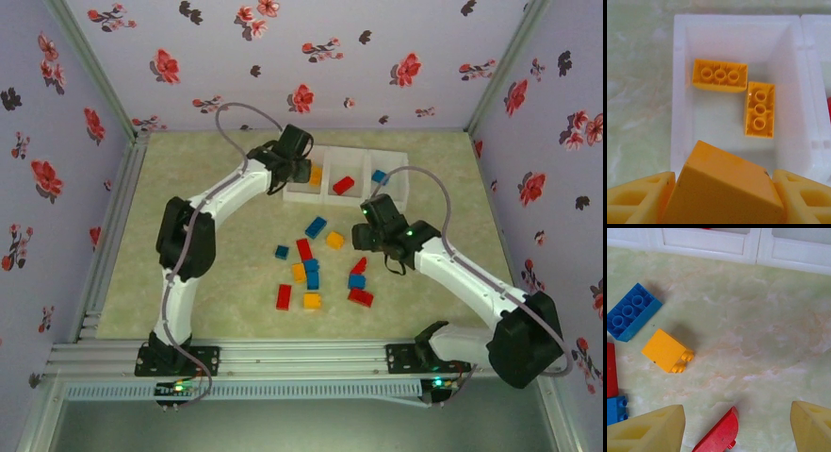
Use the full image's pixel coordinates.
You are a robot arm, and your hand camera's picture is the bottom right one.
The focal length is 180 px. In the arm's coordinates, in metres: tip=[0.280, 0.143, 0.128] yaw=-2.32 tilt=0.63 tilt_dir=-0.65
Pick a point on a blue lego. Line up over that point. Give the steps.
Blue lego: at (629, 317)
Spot straight below the gripper: (744, 391)
Gap right in the picture ~ -0.130 m
Gap up in the picture ~ 0.087 m
Picture right, in the arm's axes = (cos(yaw), sin(yaw)) = (cos(-2.32), sin(-2.32)) = (-0.681, -0.732)
Picture up, in the arm's axes = (-sin(yaw), cos(yaw)) = (0.732, -0.681)
Move = gap right * picture right + gap up * picture up = -0.130 * (-0.681, -0.732) + 0.087 * (0.732, -0.681) = (0.152, 0.036) m
New position = tip + move = (0.280, 0.143) + (0.152, 0.036) = (0.432, 0.179) m
Distance to move = sqrt(0.152**2 + 0.036**2) = 0.156 m
Already lined up (within 0.02 m)? 0.156 >= 0.02, so no
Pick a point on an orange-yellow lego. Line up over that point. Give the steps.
Orange-yellow lego: at (667, 350)
Spot straight below the gripper: (744, 391)
Gap right in the picture ~ -0.078 m
Gap up in the picture ~ 0.045 m
Picture right, in the arm's axes = (cos(yaw), sin(yaw)) = (cos(-2.32), sin(-2.32)) = (-0.681, -0.732)
Picture up, in the arm's axes = (-sin(yaw), cos(yaw)) = (0.732, -0.681)
Move = gap right * picture right + gap up * picture up = -0.078 * (-0.681, -0.732) + 0.045 * (0.732, -0.681) = (0.086, 0.026) m
New position = tip + move = (0.280, 0.143) + (0.086, 0.026) = (0.366, 0.169) m
Distance to move = sqrt(0.086**2 + 0.026**2) = 0.090 m
Already lined up (within 0.02 m)? 0.090 >= 0.02, so no
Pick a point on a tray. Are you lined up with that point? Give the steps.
Tray: at (709, 244)
Spot straight below the gripper: (744, 391)
Gap right in the picture ~ -0.032 m
Gap up in the picture ~ 0.159 m
Picture right, in the arm's axes = (cos(yaw), sin(yaw)) = (cos(-2.32), sin(-2.32)) = (-0.681, -0.732)
Picture up, in the arm's axes = (-sin(yaw), cos(yaw)) = (0.732, -0.681)
Move = gap right * picture right + gap up * picture up = -0.032 * (-0.681, -0.732) + 0.159 * (0.732, -0.681) = (0.138, -0.085) m
New position = tip + move = (0.280, 0.143) + (0.138, -0.085) = (0.418, 0.058) m
Distance to move = sqrt(0.138**2 + (-0.085)**2) = 0.162 m
Lined up (within 0.02 m)? 0.162 >= 0.02, so no
